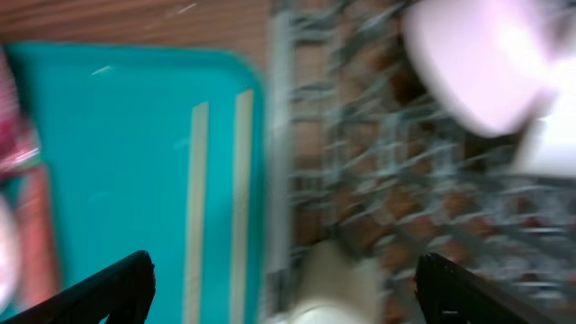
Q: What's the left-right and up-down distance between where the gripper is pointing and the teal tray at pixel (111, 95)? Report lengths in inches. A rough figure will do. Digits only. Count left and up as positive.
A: (6, 1)
